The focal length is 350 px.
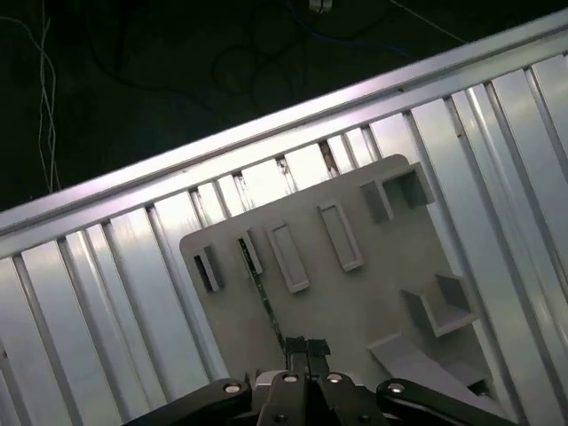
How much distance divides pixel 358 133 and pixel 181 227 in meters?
0.17

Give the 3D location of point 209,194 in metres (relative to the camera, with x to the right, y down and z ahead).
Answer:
(-0.063, -0.020, 0.304)

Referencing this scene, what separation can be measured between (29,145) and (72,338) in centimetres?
108.6

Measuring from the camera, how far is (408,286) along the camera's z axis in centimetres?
29.7

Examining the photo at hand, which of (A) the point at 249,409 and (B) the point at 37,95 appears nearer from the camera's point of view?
(A) the point at 249,409

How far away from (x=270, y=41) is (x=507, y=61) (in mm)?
964

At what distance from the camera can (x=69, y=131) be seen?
1.11 metres

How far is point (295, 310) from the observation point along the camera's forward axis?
0.29m

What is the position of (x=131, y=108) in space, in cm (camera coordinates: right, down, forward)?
(-48.2, -35.1, 111.9)

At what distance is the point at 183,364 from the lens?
11.71 inches

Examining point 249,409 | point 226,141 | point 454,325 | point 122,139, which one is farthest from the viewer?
point 122,139

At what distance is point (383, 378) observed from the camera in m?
0.29

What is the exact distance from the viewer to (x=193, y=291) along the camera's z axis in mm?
301

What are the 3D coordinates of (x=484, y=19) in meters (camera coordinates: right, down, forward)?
(0.677, -0.666, 1.166)

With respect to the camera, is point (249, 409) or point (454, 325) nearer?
point (249, 409)

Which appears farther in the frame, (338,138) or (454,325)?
(338,138)

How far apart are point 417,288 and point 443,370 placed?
93 mm

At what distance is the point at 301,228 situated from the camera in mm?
295

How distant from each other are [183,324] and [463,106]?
312mm

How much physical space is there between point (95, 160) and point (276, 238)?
1.03 metres

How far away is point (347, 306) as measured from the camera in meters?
0.29

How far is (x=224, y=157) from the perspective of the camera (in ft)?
1.00

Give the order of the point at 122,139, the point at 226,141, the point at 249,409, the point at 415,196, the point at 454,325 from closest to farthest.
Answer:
the point at 249,409, the point at 454,325, the point at 415,196, the point at 226,141, the point at 122,139
